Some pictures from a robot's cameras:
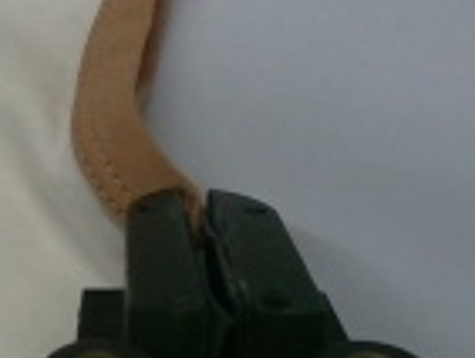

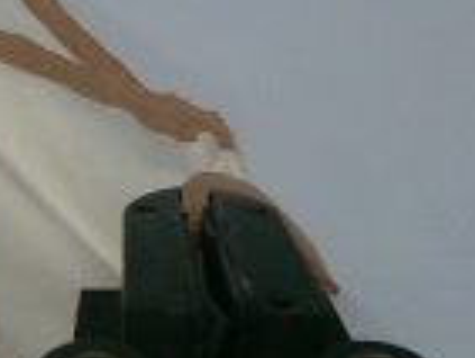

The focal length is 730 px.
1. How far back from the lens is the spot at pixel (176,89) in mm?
219mm
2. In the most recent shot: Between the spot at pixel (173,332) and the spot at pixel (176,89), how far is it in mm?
148mm
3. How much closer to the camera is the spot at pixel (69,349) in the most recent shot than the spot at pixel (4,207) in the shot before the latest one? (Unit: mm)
47mm
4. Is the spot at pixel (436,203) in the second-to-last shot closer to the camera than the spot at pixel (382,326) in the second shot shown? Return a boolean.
true
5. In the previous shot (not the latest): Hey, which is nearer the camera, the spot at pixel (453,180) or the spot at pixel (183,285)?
the spot at pixel (183,285)
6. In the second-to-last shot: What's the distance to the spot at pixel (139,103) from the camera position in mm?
121mm
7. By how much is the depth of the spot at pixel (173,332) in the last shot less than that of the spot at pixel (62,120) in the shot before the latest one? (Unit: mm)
43mm
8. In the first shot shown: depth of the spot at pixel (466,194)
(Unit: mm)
126mm
